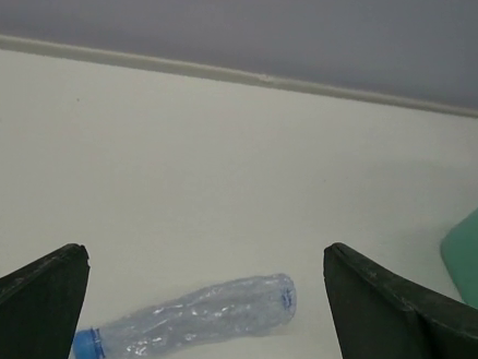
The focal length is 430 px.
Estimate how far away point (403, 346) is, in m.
0.086
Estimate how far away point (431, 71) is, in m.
0.797
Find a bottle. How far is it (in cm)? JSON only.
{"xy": [247, 306], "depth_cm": 47.5}
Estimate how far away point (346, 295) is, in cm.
12.6
